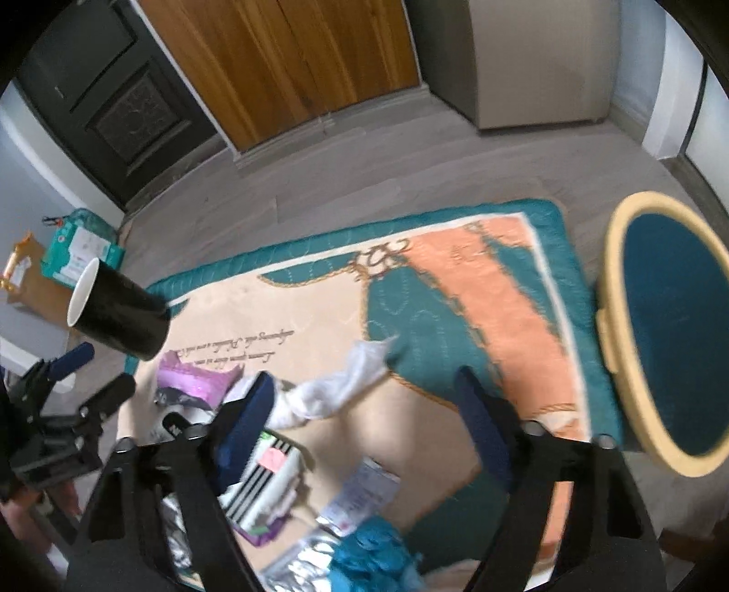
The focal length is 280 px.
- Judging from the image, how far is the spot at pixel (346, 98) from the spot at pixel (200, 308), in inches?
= 28.1
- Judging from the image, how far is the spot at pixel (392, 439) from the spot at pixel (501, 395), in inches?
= 3.0
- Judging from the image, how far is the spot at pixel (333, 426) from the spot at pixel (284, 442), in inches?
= 1.4
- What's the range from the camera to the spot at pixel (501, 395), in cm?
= 15.8
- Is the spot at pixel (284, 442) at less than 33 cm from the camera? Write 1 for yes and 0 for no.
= 1
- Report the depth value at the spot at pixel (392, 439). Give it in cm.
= 16.7
